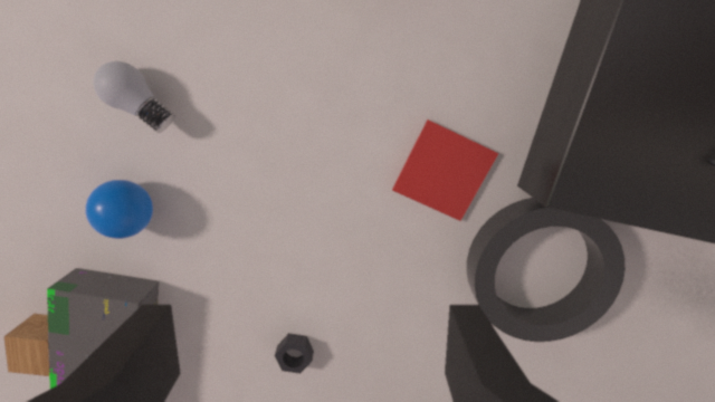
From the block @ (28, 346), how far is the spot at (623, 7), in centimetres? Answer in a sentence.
The Euclidean distance from the block @ (28, 346) to the spot at (623, 7) measures 43 cm.
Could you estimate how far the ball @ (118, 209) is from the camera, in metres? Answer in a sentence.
From the lens, the ball @ (118, 209) is about 0.27 m away.
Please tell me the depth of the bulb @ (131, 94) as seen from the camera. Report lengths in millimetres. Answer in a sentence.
The bulb @ (131, 94) appears at a camera distance of 266 mm.
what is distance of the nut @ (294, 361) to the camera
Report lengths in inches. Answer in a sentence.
The nut @ (294, 361) has a depth from the camera of 14 in.
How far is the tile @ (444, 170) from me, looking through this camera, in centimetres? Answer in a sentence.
The distance between the lens and the tile @ (444, 170) is 30 cm.
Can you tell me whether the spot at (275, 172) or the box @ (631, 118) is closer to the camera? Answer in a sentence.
Between the spot at (275, 172) and the box @ (631, 118), the one that comes first in depth is the box @ (631, 118).
